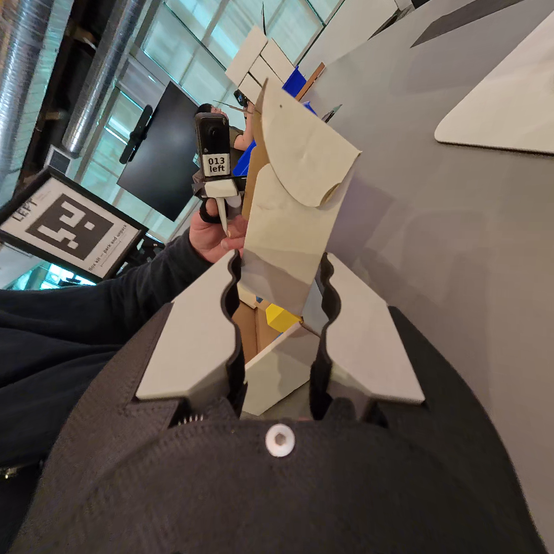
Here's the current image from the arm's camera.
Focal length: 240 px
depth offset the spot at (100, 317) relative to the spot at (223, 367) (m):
0.370
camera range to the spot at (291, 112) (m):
0.108
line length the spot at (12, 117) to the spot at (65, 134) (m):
1.515
